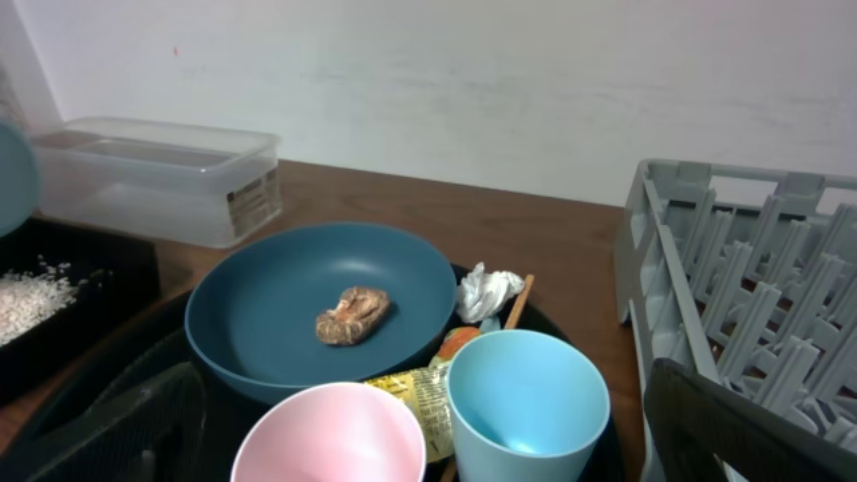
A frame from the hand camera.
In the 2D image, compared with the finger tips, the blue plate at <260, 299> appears higher.
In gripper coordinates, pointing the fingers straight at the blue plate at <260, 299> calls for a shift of 0.15 m to the left and 0.13 m down.
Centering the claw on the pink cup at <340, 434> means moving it 0.04 m to the left and 0.10 m down.
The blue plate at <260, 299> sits 0.32 m from the gripper's fingertips.
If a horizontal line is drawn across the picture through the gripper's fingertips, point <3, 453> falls below it.
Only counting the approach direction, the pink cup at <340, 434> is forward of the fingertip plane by 0.08 m.
